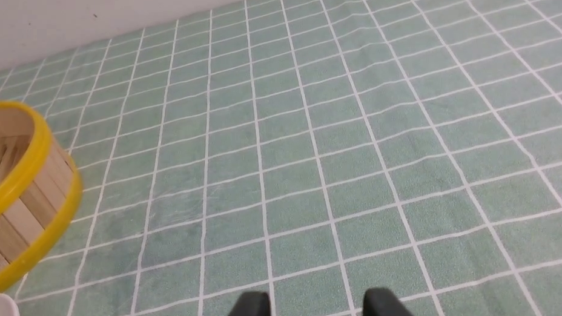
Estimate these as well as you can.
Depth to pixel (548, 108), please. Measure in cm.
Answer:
42.1 cm
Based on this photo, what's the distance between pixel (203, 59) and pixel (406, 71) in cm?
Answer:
25.4 cm
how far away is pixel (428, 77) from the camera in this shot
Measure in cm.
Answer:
50.0 cm
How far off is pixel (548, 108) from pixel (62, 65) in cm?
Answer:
61.3 cm
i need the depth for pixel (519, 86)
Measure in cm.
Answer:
45.4 cm
